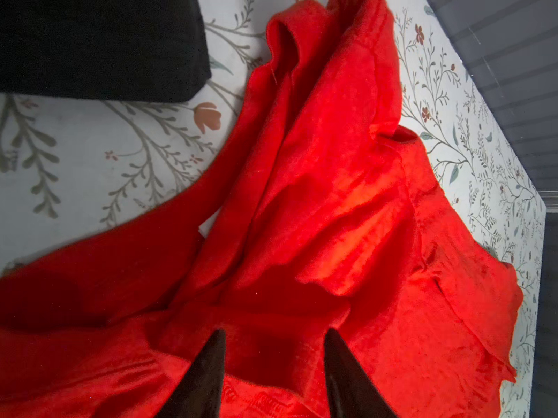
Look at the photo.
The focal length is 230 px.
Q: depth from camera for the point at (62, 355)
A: Roughly 83 mm
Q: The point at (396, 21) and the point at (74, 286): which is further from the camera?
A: The point at (396, 21)
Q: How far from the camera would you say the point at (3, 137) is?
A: Roughly 84 mm
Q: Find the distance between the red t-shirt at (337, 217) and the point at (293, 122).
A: Roughly 71 mm
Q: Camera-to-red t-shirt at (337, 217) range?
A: Roughly 168 mm
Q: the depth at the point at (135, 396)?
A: Roughly 100 mm
